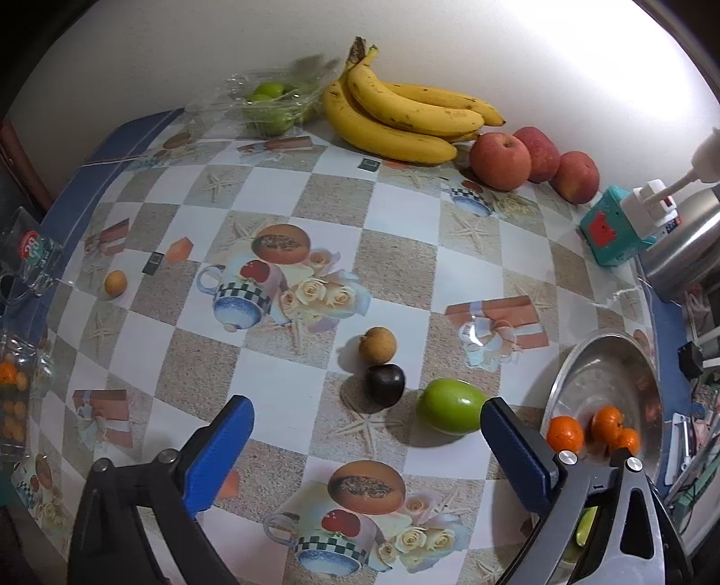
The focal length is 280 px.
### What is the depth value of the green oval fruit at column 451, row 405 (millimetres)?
159

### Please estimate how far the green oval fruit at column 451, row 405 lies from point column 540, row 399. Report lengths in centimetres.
11

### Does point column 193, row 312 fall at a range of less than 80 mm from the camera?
Nope

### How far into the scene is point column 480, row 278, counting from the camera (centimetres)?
23

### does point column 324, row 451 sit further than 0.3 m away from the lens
Nope

